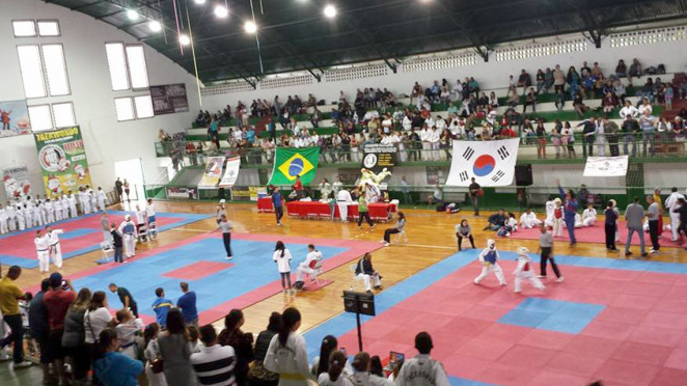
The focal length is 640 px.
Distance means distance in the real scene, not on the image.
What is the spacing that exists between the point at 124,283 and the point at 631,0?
71.6 feet

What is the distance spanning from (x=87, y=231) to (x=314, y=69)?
16.1 metres

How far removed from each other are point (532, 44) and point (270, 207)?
48.3ft

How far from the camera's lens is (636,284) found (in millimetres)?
15352

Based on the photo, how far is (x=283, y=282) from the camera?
58.6 feet

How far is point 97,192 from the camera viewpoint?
1489 inches

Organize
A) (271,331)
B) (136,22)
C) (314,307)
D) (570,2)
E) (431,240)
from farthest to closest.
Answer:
(136,22)
(570,2)
(431,240)
(314,307)
(271,331)

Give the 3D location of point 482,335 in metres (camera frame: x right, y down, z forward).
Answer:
(2.90, 2.99, 13.30)

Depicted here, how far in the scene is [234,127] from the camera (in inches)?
1657

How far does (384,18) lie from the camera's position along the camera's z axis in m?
30.8

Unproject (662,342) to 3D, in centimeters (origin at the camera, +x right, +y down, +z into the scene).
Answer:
(605, 285, 1202)

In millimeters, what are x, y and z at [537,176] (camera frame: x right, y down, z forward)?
(7871, -654, 25835)

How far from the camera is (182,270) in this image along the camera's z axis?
21510mm

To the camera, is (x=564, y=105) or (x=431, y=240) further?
(x=564, y=105)

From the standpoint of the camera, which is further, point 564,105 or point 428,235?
point 564,105

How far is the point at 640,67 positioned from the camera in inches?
1064

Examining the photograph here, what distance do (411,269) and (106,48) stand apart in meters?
29.7

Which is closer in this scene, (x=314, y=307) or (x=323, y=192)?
(x=314, y=307)

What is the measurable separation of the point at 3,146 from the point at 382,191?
21698 millimetres

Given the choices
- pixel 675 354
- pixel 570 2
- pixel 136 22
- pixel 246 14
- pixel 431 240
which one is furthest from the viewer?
pixel 136 22

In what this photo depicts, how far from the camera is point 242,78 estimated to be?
42.3 meters

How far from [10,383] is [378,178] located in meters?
19.4

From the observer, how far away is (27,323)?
514 inches
